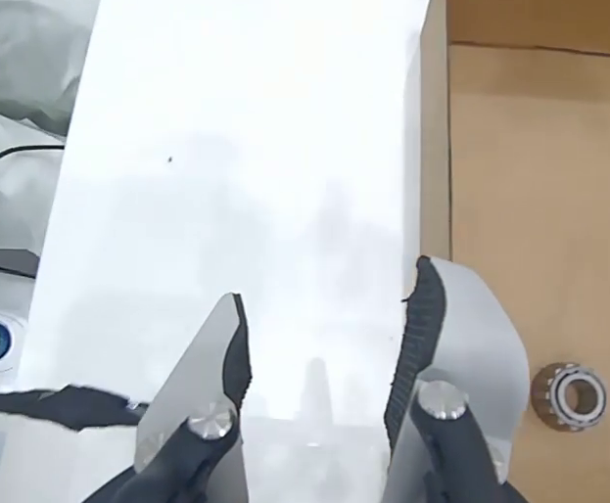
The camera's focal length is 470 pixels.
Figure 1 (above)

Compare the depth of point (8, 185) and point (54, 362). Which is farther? That would be point (8, 185).
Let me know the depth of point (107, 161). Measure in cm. Somewhere near 29.5 cm.
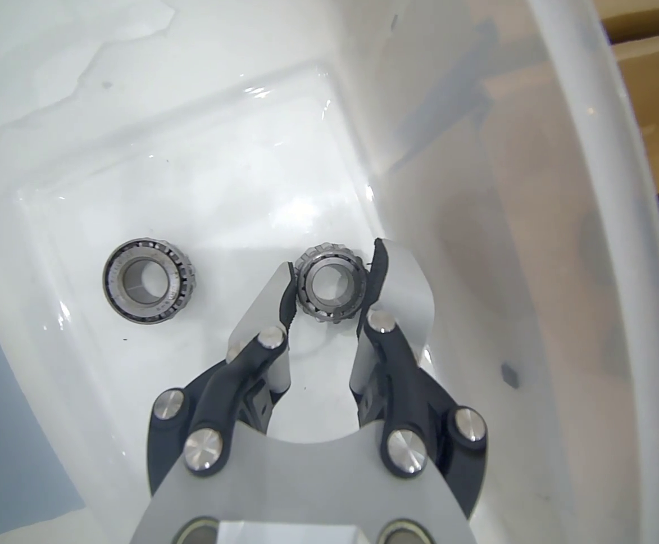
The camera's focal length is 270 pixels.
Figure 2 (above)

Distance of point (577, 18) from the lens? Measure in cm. It's 4.2 cm away.
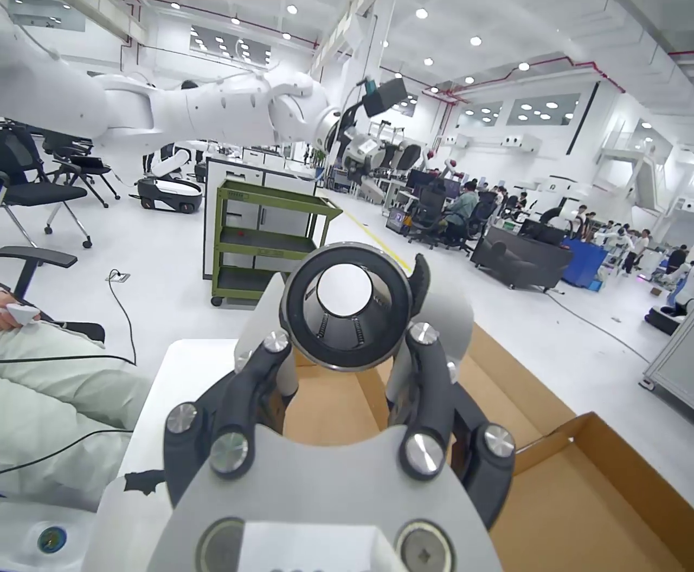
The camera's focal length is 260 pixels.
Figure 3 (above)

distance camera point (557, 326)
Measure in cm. Depth: 247.0 cm.
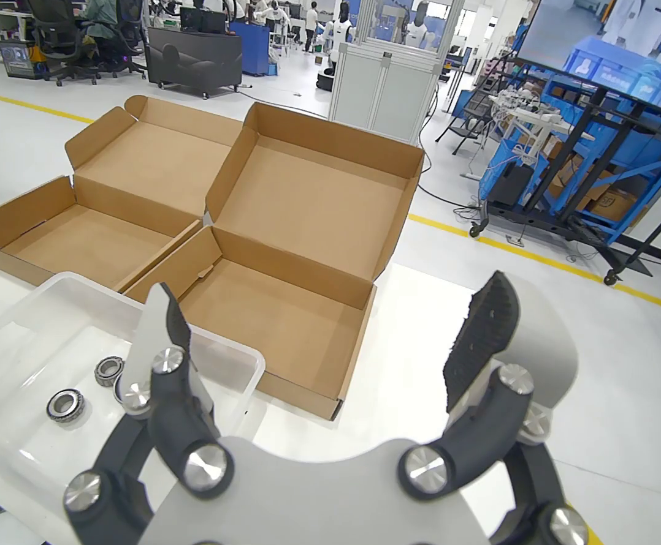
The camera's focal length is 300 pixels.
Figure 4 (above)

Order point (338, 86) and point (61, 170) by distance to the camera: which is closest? Point (61, 170), I think.
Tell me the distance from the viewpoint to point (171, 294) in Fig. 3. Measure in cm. Somewhere near 170.5 cm.
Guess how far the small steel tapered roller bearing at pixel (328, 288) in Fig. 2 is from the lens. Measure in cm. Roughly 13.8 cm from the viewpoint.
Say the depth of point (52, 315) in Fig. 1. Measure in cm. Approximately 26.7 cm.
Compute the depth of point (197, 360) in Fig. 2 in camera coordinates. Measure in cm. I'd say 13.3 cm.
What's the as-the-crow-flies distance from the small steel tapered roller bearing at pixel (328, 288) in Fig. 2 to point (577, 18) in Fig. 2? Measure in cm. Around 11.9 cm, point to point.
